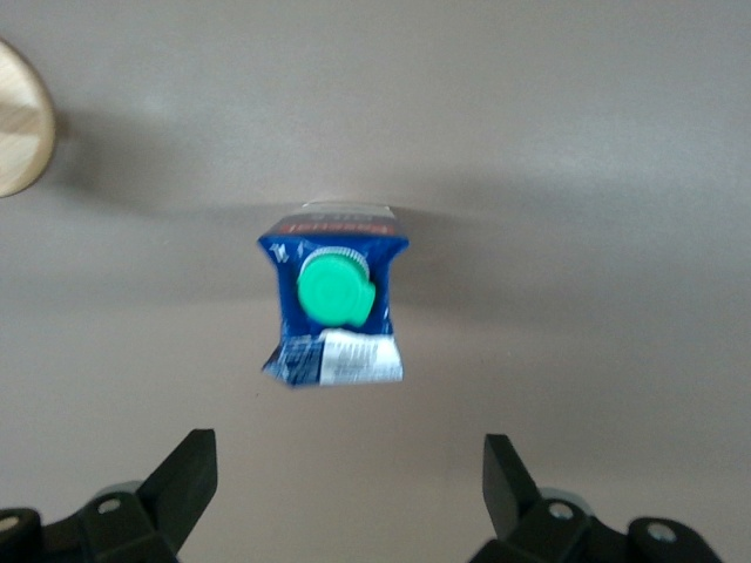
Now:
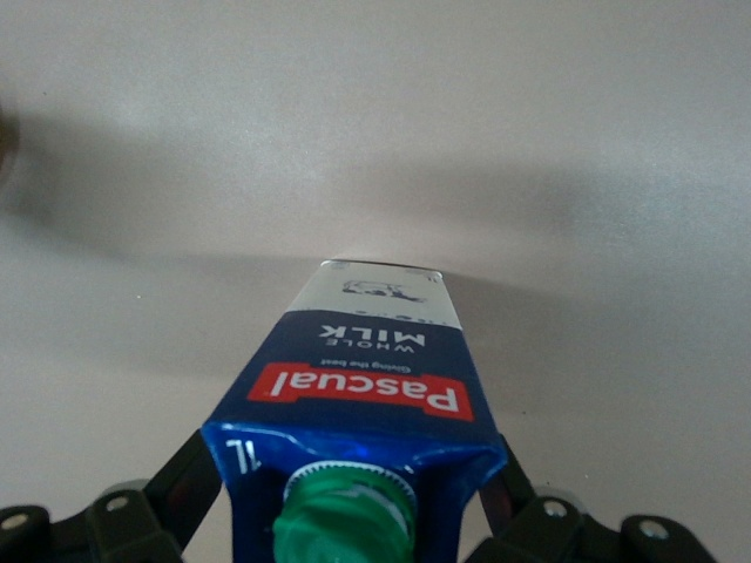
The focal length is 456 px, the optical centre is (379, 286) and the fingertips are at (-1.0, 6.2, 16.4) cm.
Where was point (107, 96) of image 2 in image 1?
[135, 92]
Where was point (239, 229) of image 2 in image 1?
[239, 184]
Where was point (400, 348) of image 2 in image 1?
[357, 220]
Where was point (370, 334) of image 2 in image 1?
[339, 217]
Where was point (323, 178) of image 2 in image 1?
[299, 143]
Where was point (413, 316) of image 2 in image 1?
[365, 213]
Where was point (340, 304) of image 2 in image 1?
[319, 213]
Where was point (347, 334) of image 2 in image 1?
[326, 217]
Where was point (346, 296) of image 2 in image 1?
[323, 211]
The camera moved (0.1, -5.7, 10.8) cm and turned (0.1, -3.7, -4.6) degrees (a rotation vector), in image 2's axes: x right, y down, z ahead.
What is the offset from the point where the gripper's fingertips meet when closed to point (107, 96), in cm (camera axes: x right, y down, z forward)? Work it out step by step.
Match in image 1: (135, 92)
Lens distortion: small
Corrected for the turn = (135, 92) rotated by (-0.1, 3.7, 4.6) degrees = (187, 82)
Parallax in x = 187 - 107 = 80 px
Pixels from centre = 187 - 379 = -192 px
Depth = (focal length * move right - pixels from centre * move ahead) / parallax = (456 * 0.1 - (-192) * 10.8) / 80 = (45.6 - (-2073.6)) / 80 = 2119.2 / 80 = 26.5 cm
Right of the camera ~ -16.0 cm
Down from the camera ~ -11.2 cm
Offset = (right, down, depth) - fingertips = (-16.0, -11.2, 26.5) - (-1.0, 6.2, 16.4) = (-15.0, -17.4, 10.1) cm
Between the fingers? no
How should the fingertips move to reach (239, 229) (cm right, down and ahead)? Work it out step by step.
Match in image 1: (239, 184)
Lens distortion: small
Corrected for the turn = (239, 184) rotated by (-0.1, 3.7, 4.6) degrees = (279, 177)
Parallax in y = 177 - 229 = -52 px
Pixels from centre = 177 - 286 = -109 px
Depth = (focal length * move down - pixels from centre * move ahead) / parallax = (456 * (-5.7) - (-109) * 10.8) / (-52) = (-2599.2 - (-1177.2)) / (-52) = -1422 / (-52) = 27.3 cm
Right of the camera = (x - centre x) * depth / focal length = (239 - 379) * 27.3 / 456 = -8.4 cm
Down from the camera = (y - centre y) * depth / focal length = (229 - 286) * 27.3 / 456 = -3.4 cm
Offset = (right, down, depth) - fingertips = (-8.4, -3.4, 27.3) - (-1.0, 6.2, 16.4) = (-7.4, -9.6, 10.9) cm
Between the fingers? no
